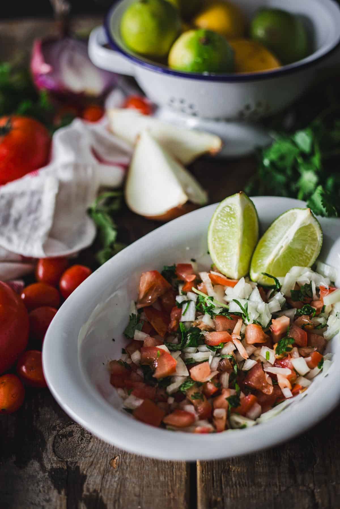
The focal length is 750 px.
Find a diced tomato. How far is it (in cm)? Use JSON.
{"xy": [151, 288], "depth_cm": 49.1}
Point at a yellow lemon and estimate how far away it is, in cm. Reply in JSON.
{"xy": [252, 56], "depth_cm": 60.1}
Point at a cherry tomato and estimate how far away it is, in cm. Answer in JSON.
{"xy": [40, 296], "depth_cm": 52.9}
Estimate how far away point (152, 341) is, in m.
0.475
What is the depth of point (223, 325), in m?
0.477
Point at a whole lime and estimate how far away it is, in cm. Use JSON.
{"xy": [201, 53], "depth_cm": 57.7}
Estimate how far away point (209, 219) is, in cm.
51.7
